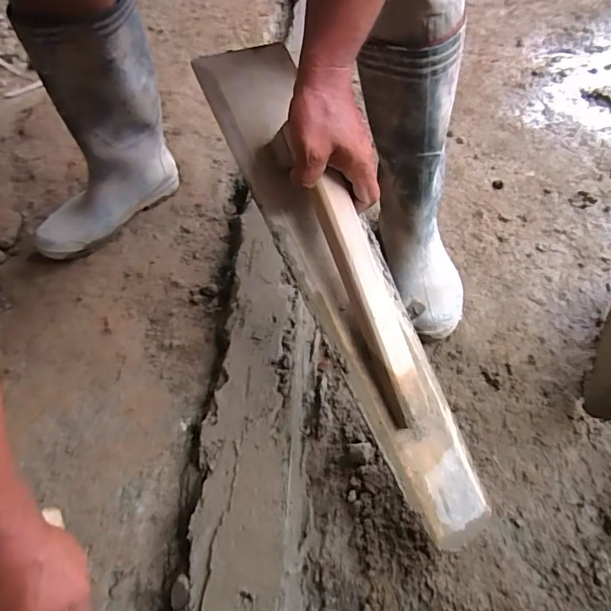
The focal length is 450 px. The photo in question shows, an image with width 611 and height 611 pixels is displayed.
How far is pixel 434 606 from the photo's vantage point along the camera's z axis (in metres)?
0.478

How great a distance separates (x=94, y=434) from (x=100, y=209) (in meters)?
0.368

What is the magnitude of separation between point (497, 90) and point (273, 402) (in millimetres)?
869

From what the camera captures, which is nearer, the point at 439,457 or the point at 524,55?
the point at 439,457

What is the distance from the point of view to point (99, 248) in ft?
2.541

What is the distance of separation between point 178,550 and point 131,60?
25.45 inches

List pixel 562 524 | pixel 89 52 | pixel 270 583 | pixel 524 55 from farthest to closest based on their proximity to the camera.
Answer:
pixel 524 55, pixel 89 52, pixel 562 524, pixel 270 583

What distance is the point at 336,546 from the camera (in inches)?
20.96

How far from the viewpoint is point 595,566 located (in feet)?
1.578

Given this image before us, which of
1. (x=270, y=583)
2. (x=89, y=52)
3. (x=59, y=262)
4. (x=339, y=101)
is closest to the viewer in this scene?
(x=339, y=101)

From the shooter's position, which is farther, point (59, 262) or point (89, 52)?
point (59, 262)

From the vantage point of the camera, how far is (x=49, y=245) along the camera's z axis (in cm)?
72.1

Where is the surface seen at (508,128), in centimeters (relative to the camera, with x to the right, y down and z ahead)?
(41.3, -36.0, 91.5)

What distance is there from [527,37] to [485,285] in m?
0.769

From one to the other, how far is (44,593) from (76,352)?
383mm

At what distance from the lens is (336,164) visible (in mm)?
412

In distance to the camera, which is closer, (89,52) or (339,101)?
(339,101)

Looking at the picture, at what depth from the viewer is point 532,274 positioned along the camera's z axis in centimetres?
70.2

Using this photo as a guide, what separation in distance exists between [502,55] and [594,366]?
82.4cm

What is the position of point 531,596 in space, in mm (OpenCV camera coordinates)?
(239, 308, 475)

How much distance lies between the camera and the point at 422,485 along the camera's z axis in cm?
46.9

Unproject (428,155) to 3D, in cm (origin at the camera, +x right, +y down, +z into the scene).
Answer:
(14.9, -18.2, 54.7)

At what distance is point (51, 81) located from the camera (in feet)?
1.929
